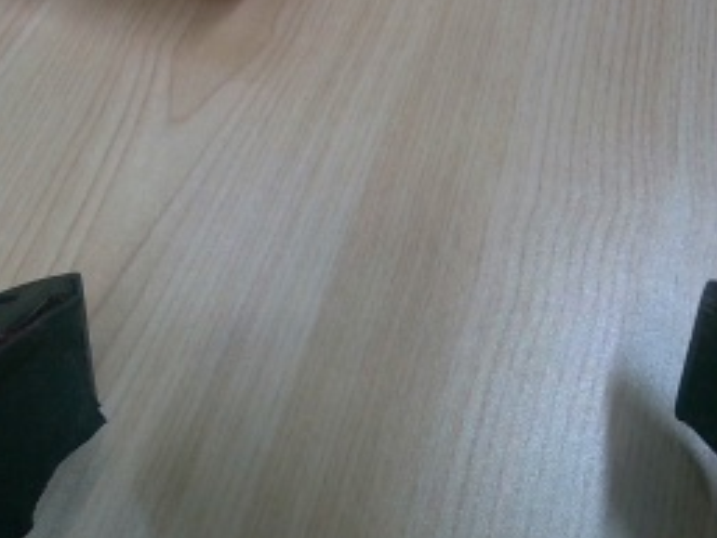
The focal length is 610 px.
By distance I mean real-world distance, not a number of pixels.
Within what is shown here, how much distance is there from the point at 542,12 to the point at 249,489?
127 mm

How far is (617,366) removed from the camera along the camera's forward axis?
0.354 feet

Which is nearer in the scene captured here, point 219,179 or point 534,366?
point 534,366

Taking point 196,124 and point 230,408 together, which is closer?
point 230,408

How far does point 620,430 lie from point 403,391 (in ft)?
0.120

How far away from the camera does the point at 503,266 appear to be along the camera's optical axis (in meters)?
0.118

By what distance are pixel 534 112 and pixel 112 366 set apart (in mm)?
102

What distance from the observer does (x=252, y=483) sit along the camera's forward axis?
0.331 feet

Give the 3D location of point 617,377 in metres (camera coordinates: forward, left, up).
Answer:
(0.107, -0.045, -0.019)

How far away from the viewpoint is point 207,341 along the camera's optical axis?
113mm

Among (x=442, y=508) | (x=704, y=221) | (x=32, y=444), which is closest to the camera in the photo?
(x=32, y=444)

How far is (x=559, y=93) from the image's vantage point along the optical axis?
0.450 feet

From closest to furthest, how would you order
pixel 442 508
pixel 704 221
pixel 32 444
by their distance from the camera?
1. pixel 32 444
2. pixel 442 508
3. pixel 704 221

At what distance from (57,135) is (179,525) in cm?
9.5

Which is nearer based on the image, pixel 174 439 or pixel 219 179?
pixel 174 439

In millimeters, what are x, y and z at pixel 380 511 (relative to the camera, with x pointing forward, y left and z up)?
(98, -4, -40)

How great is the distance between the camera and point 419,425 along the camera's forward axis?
0.343ft

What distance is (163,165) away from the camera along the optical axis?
134mm

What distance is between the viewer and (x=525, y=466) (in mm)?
101

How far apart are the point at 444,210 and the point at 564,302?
29 millimetres

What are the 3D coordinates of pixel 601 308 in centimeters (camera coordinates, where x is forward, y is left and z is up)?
(11.3, -4.4, -0.7)

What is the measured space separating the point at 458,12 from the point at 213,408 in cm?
11.1

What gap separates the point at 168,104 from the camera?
0.142 m
